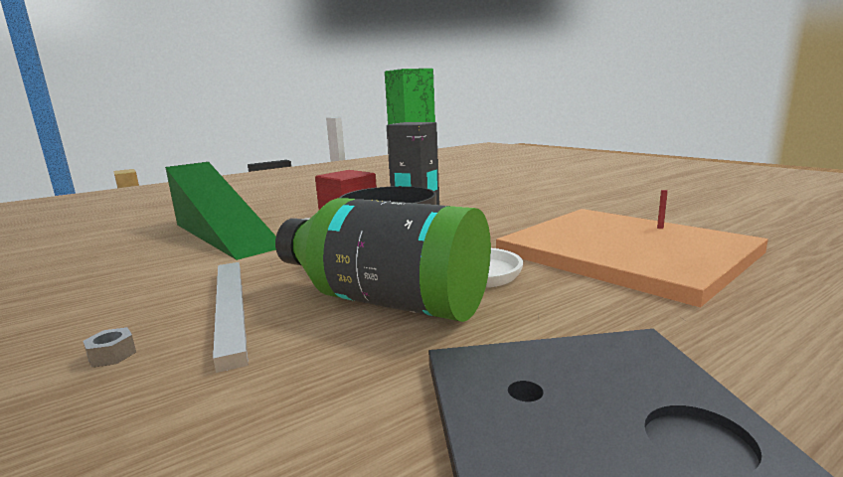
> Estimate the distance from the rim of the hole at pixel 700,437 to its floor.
0.4 centimetres
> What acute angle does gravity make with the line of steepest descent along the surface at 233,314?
90°
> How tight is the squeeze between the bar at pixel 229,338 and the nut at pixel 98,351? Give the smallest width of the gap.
3.8 centimetres
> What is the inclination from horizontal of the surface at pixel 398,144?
90°
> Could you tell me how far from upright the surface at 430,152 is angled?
0°
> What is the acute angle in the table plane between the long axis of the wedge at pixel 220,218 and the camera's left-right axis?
48°
